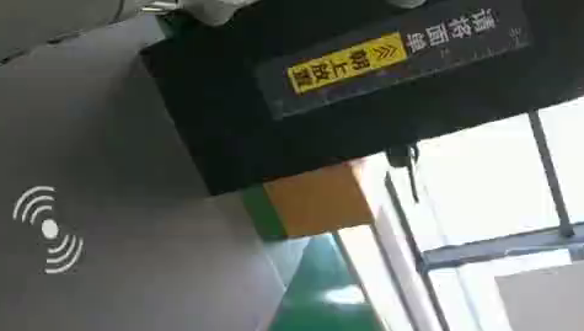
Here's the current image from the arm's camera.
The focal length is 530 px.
Which of the surface at (553, 74) and the surface at (148, 60) is at the greater distance from the camera? Tell me briefly.
the surface at (148, 60)
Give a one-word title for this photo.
Workspace
How far away does the surface at (427, 84) sit from the point where this was shot? Roughly is fine. Answer in a sentence.
I'd say 41 cm.
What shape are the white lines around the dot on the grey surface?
Curved arcs
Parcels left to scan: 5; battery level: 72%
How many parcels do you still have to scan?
5 parcels
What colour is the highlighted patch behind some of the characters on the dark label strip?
The highlighted patch is yellow.
i need the depth for the spot seen at (460, 31)
Roughly is fine. Tell me briefly.
About 38 cm from the camera.
Estimate depth: the surface at (246, 89). Roughly is fine. Tell me briefly.
46 cm.
